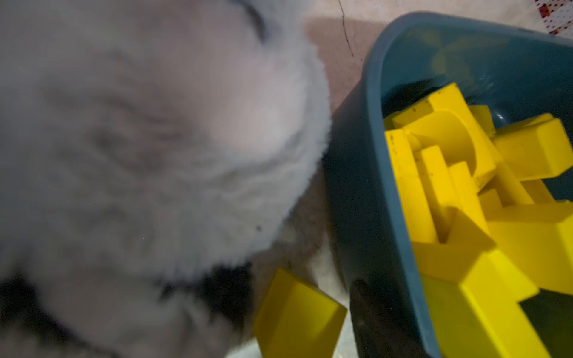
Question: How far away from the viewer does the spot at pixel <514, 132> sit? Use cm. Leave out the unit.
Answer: 12.3

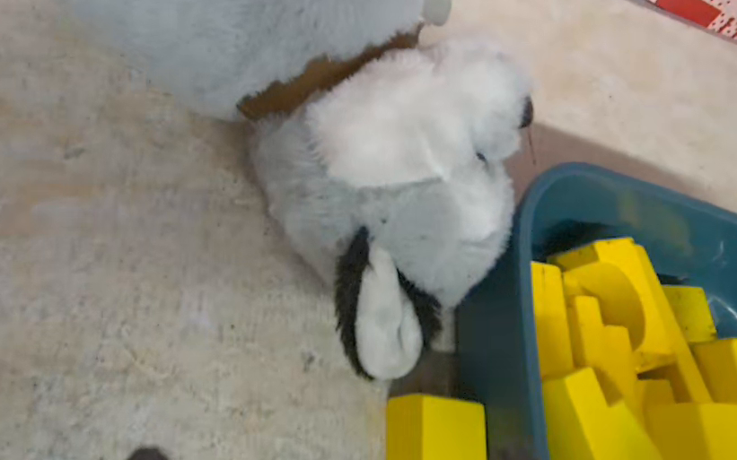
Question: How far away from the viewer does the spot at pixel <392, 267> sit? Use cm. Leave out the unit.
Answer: 21.9

